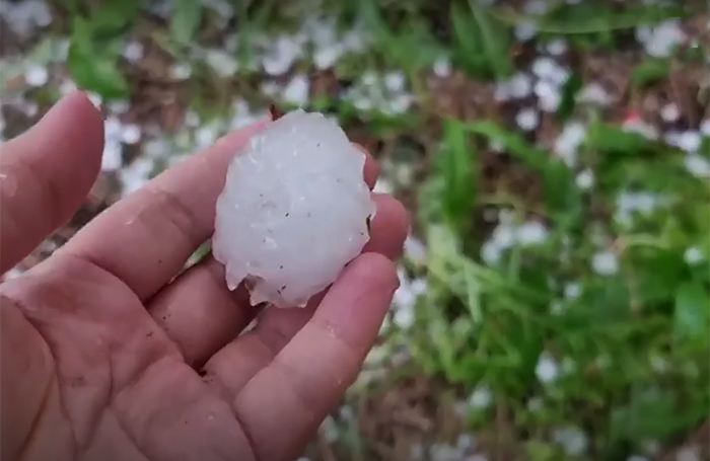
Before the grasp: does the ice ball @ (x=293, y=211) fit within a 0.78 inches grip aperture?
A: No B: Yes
A
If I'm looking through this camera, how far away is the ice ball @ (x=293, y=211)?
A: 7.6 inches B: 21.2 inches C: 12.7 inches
C
